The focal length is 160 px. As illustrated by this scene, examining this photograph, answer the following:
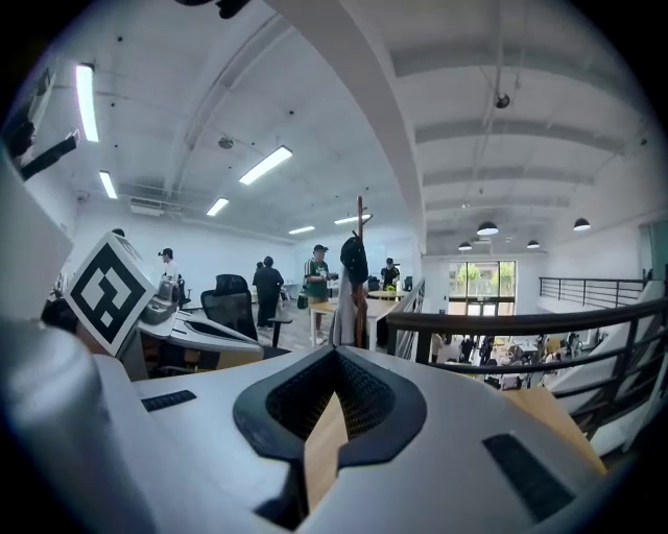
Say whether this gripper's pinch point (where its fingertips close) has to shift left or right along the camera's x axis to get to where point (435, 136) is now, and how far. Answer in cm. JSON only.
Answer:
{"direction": "right", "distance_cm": 179.2}

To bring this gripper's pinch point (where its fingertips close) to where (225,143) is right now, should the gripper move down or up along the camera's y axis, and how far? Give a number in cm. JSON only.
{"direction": "up", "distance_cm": 157.4}

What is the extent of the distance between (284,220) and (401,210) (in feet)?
13.948

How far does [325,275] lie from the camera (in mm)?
2428

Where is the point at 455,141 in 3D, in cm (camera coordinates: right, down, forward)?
(227.9, -240.7, 204.1)

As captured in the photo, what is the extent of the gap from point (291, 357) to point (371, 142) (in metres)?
3.441

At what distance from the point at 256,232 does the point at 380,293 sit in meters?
4.545

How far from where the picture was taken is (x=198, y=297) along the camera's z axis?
3629mm

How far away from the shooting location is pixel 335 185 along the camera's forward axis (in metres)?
3.902

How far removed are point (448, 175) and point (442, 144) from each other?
44.27 inches

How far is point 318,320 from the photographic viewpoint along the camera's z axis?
7.548ft

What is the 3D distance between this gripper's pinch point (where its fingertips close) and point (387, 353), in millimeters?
721

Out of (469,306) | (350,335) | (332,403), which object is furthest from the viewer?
(469,306)

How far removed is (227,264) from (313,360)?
18.690 feet

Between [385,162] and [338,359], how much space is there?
3.905 meters

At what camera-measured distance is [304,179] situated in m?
3.608

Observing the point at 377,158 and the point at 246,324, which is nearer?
the point at 246,324

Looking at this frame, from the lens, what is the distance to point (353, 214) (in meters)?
5.469

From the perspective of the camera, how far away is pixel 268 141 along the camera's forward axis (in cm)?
225.4

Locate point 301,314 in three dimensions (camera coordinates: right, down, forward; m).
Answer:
(-1.003, 1.360, 4.353)

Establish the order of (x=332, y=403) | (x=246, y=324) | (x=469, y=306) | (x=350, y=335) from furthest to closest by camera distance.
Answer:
(x=469, y=306)
(x=246, y=324)
(x=350, y=335)
(x=332, y=403)

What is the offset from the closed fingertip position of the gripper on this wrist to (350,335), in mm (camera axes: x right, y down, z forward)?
(101, 392, 866)

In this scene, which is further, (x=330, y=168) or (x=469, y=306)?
(x=469, y=306)

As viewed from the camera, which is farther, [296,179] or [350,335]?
[296,179]

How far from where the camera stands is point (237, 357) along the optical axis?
0.421 feet

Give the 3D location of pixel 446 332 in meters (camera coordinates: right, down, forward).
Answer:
(0.461, 0.270, 0.546)

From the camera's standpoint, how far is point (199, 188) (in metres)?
3.149
